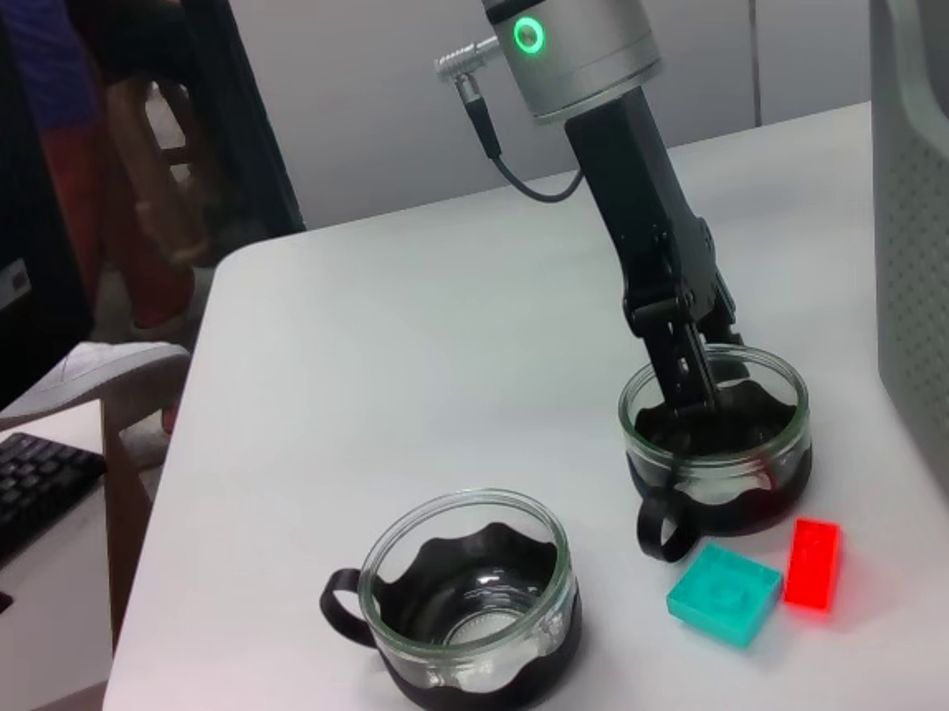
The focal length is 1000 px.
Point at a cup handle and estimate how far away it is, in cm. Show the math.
Pixel: (663, 505)
Endpoints: (646, 496), (680, 558)
Size in pixels = √((680 - 646)² + (558 - 496)²) = 71 px
Real size ≈ 2.9 cm
Distance = focal length × real size / size in pixels = 1000 × 2.9 / 71 = 40.8 cm
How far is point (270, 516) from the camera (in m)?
0.461
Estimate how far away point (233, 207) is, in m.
2.541
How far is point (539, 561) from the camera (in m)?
0.372
